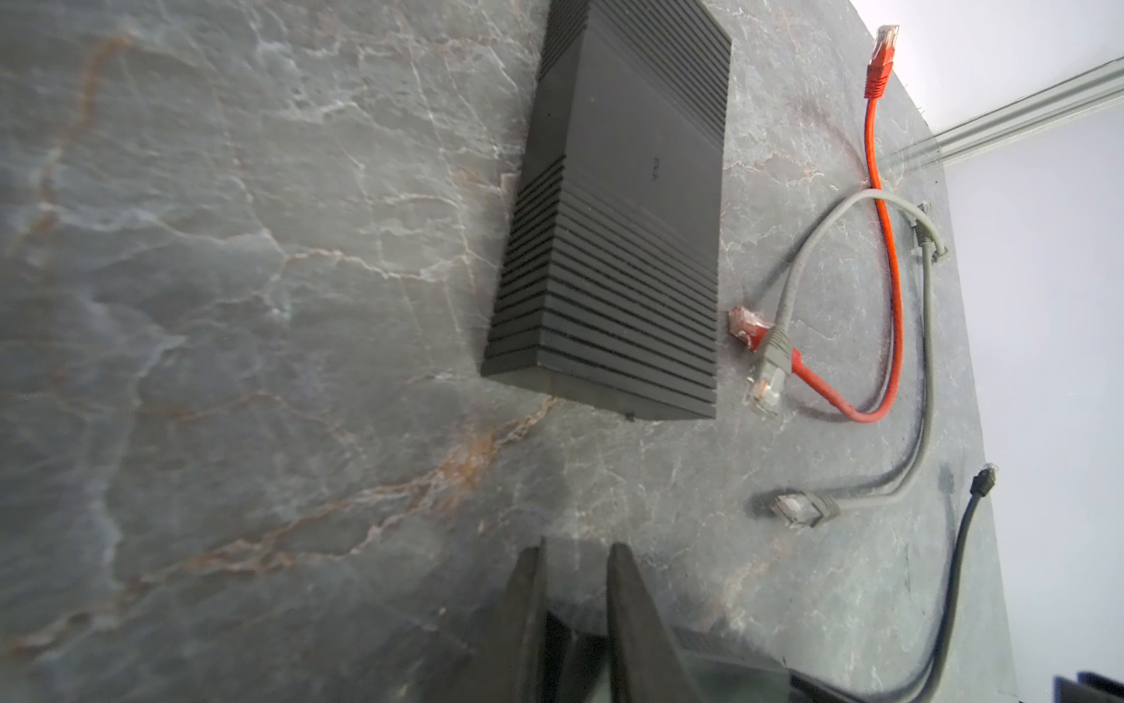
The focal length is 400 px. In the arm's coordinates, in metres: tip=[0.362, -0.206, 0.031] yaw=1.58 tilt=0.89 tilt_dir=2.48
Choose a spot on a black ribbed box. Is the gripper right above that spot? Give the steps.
Black ribbed box: at (603, 335)
Spot straight below the gripper: (525, 556)
Offset right in the image ~ 0.003 m
Offset up in the image ~ 0.053 m
Image right, in the arm's axes = (cos(yaw), sin(yaw)) = (cos(1.58), sin(1.58)) = (-0.009, 1.000)
Image up, in the arm's axes = (-sin(yaw), cos(yaw)) = (-1.000, -0.009)
Move = offset right * image right + offset up * image up = 0.003 * (-0.009, 1.000) + 0.053 * (-1.000, -0.009) = (-0.053, 0.003) m
Target = tip + move = (0.362, -0.206) + (-0.053, 0.003) = (0.309, -0.203) m
Length of the move = sqrt((-0.053)**2 + 0.003**2) = 0.053 m
Lined up (within 0.02 m)? 0.053 >= 0.02, so no
